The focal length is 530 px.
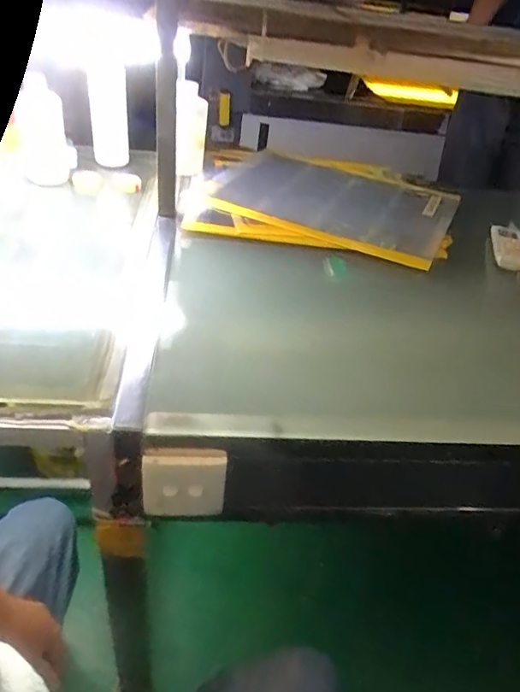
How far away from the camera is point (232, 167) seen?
1053 millimetres

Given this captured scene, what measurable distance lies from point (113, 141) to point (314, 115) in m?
0.966

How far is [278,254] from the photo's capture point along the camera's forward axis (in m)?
0.848

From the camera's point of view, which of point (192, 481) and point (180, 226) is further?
point (180, 226)

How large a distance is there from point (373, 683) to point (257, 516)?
808 millimetres

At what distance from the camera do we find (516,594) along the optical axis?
3.727 feet

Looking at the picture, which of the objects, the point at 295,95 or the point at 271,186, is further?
the point at 295,95

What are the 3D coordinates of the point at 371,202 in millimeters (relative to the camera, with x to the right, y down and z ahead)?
(213, -274, 1012)

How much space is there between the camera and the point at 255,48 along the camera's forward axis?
2.360ft

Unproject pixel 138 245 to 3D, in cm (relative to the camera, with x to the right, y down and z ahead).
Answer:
(-21.6, -17.8, 93.8)

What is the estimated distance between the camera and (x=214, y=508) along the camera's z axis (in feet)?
1.891

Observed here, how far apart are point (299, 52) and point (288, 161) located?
424 mm

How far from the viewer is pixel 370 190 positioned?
3.358 feet

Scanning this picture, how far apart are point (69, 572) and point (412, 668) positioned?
831mm

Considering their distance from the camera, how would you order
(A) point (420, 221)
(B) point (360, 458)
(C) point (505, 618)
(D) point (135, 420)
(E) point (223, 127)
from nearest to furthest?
(D) point (135, 420) < (B) point (360, 458) < (A) point (420, 221) < (C) point (505, 618) < (E) point (223, 127)

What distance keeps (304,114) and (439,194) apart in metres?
0.897

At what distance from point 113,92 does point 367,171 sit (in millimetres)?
539

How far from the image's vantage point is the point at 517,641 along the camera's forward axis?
1099 millimetres

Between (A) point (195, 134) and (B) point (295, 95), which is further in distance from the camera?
(B) point (295, 95)

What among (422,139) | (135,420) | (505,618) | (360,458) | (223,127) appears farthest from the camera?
(422,139)

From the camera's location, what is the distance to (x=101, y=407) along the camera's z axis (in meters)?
0.537

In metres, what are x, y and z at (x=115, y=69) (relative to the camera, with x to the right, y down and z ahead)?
(-0.253, -0.482, 0.924)

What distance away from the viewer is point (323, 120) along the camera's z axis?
1.717 metres
